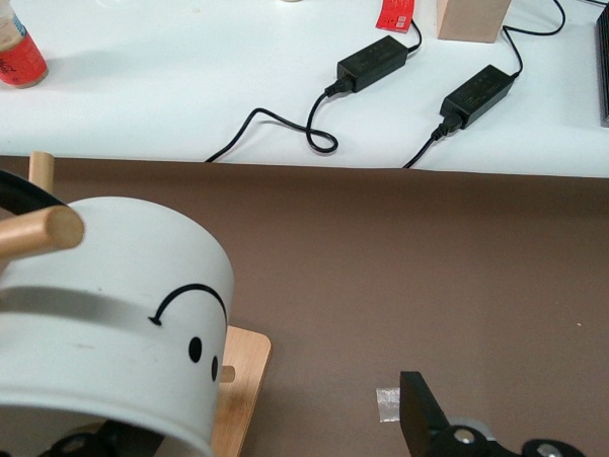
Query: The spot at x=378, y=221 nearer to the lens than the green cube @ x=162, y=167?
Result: I can't find the green cube in this picture.
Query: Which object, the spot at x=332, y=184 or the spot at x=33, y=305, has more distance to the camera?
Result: The spot at x=332, y=184
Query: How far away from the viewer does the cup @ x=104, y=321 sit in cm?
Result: 12 cm
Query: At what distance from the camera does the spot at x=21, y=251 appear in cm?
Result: 9 cm
